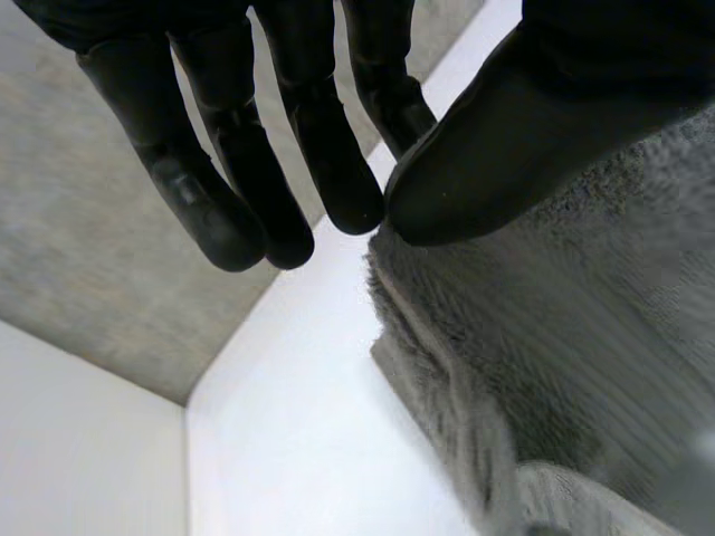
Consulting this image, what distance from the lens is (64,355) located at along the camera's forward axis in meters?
0.622

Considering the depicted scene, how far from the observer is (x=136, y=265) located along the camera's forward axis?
2.144 ft

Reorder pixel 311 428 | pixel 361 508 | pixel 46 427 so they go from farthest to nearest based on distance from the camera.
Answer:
pixel 46 427
pixel 311 428
pixel 361 508

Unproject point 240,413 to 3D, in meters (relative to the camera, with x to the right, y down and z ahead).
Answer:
(-0.143, 0.173, 0.532)

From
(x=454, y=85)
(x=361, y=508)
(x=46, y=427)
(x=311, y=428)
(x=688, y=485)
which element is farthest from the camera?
(x=454, y=85)

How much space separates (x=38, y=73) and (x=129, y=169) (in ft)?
0.489

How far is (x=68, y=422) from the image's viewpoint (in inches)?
20.37

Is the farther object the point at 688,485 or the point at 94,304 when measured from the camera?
the point at 94,304

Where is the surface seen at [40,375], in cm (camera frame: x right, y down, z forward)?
(-40.7, 13.4, 55.7)

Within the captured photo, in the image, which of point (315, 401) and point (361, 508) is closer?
point (361, 508)

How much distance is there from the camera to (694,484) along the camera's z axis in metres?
0.174

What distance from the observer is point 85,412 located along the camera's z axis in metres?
0.550

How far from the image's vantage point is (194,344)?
2.346 ft

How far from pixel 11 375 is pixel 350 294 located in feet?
1.387

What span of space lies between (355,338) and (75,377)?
0.429 meters

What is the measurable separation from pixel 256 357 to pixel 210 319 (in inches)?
6.36

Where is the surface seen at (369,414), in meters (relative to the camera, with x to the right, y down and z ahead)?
(0.008, 0.113, 0.347)

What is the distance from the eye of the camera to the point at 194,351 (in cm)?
71.8

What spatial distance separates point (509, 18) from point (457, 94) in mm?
141

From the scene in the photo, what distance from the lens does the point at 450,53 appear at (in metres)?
0.731

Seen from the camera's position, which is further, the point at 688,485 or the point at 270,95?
the point at 270,95

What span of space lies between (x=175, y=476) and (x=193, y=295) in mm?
267

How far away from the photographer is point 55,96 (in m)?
0.564
